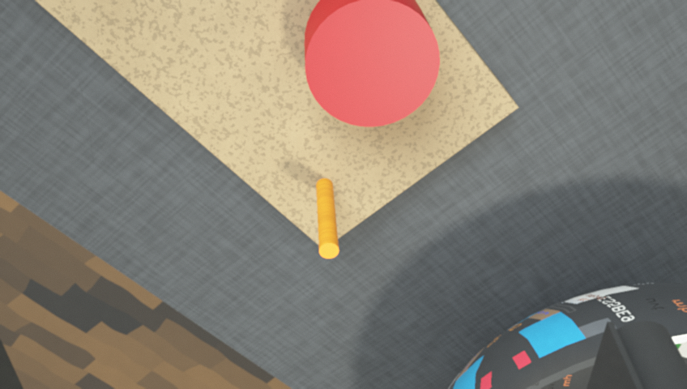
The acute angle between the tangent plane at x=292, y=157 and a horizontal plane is 0°.
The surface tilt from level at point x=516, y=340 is 65°.
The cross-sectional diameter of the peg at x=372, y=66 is 0.055 m.
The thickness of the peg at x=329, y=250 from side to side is 0.009 m.
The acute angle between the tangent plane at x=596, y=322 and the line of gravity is 13°.
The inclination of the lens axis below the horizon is 57°.
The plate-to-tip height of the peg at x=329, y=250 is 0.053 m.
